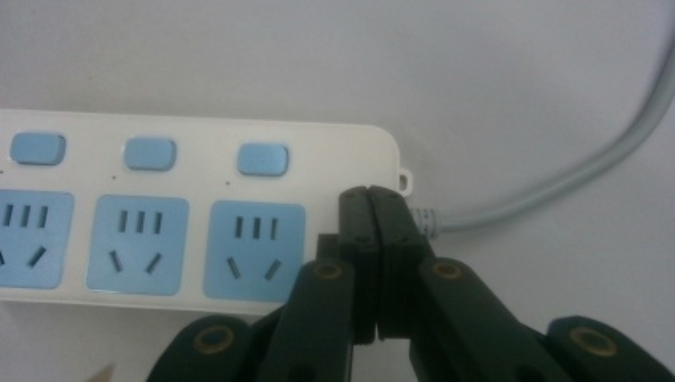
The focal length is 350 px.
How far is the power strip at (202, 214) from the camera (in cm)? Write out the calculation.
Physical span ≈ 6.8 cm
Opposite edges: (198, 309), (207, 120)
Span in the image = √((207 − 198)² + (309 − 120)²) = 189 px
Distance from the camera = focal length × physical span / span in the image = 350 × 6.8 / 189 = 12.6 cm
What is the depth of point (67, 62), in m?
0.164
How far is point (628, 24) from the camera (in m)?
0.165
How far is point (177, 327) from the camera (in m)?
0.146
